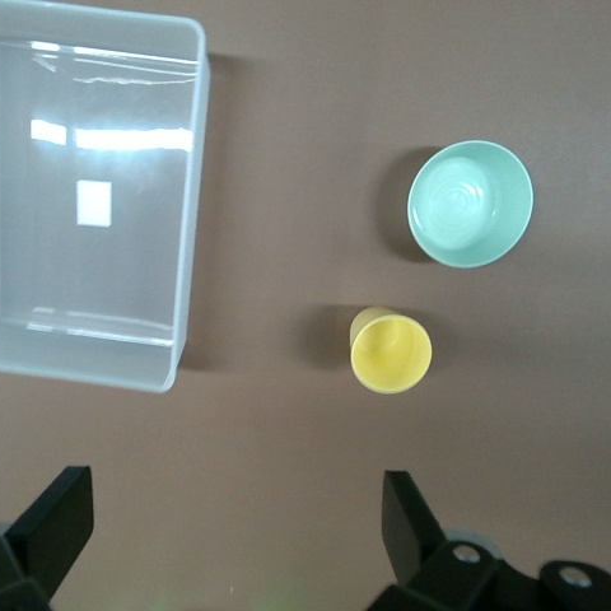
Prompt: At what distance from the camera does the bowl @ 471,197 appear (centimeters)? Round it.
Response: 51

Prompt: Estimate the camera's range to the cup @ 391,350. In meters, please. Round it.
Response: 0.55

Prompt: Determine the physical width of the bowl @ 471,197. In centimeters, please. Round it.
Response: 12

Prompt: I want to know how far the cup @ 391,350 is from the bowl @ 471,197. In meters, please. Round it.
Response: 0.18

